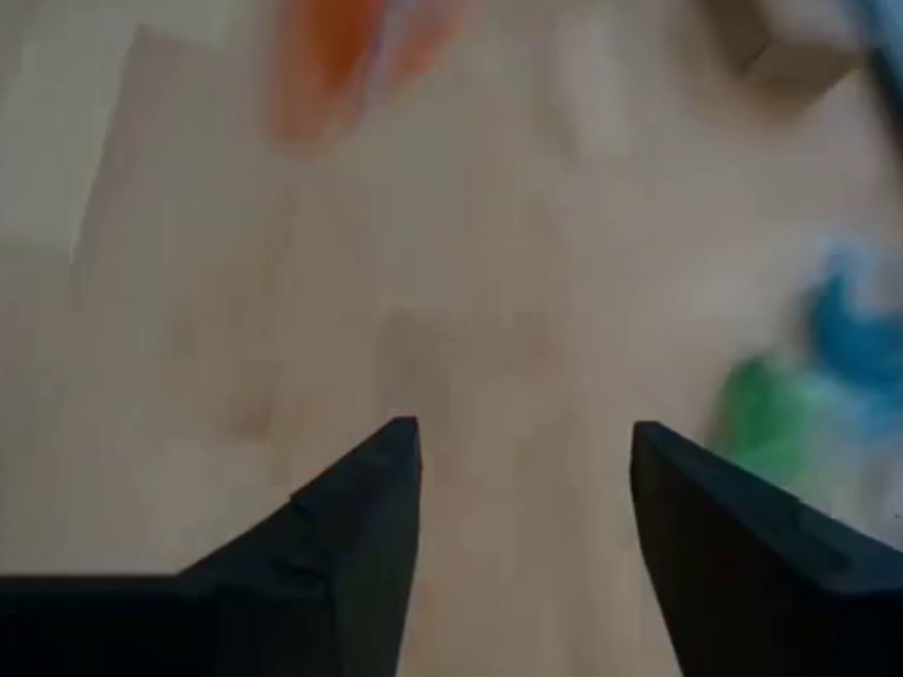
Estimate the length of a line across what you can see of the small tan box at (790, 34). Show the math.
Real size: about 10.8 cm
Edge pixels: (719, 34), (854, 34)
Size in the image = 854 - 719 = 135 px
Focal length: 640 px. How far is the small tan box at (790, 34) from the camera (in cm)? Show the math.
Depth = focal length * real size / size in the image = 640 * 10.8 / 135 = 51.2 cm
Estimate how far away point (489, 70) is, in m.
0.411
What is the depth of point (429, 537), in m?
0.271
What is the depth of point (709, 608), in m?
0.076
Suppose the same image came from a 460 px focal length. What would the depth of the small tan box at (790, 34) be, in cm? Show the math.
Depth = focal length * real size / size in the image = 460 * 10.8 / 135 = 36.8 cm
